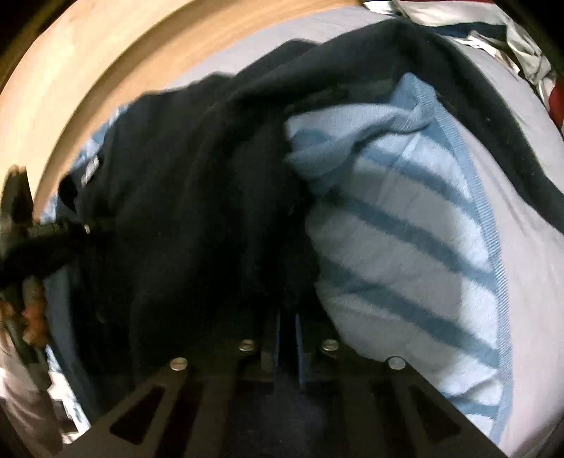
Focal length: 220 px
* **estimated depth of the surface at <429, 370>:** 7.2 centimeters
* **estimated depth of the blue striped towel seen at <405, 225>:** 9.3 centimeters
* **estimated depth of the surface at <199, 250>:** 10.3 centimeters
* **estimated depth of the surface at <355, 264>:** 9.8 centimeters
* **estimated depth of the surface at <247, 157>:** 11.3 centimeters
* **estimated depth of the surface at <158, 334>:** 10.2 centimeters
